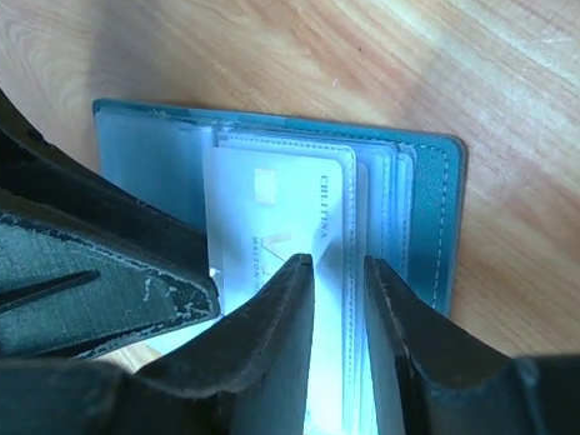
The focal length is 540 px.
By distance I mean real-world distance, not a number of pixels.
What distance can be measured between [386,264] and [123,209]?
0.095m

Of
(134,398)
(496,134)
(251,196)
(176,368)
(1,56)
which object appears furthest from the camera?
(1,56)

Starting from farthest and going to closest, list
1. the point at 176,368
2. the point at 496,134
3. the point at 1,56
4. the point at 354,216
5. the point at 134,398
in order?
1. the point at 1,56
2. the point at 354,216
3. the point at 496,134
4. the point at 176,368
5. the point at 134,398

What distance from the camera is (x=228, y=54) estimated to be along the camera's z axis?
18.0 cm

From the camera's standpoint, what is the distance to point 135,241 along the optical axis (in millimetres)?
186

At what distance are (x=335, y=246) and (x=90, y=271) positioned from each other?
0.070 metres

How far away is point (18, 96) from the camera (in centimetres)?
28.4

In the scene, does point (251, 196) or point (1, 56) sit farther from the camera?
point (1, 56)

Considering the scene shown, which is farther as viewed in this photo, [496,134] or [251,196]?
[251,196]

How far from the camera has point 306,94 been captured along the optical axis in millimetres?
161

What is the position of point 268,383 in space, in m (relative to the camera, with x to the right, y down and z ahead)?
(-0.003, 0.022, 0.073)

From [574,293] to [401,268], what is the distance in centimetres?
4.4

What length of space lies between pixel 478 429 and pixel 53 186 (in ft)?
0.550

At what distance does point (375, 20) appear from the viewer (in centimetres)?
14.0

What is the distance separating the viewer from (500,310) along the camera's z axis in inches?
5.28

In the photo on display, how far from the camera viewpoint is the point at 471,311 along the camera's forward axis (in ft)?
0.459

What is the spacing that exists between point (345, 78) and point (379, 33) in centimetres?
1.6

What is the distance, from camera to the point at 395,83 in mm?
140

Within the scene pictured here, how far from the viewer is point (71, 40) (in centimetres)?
24.1

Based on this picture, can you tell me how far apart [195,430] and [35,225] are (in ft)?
0.392

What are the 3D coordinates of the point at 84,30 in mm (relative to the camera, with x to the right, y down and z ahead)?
(-85, -79, 232)

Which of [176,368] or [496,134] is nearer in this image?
[176,368]

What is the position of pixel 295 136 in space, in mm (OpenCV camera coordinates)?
(2, -24, 157)
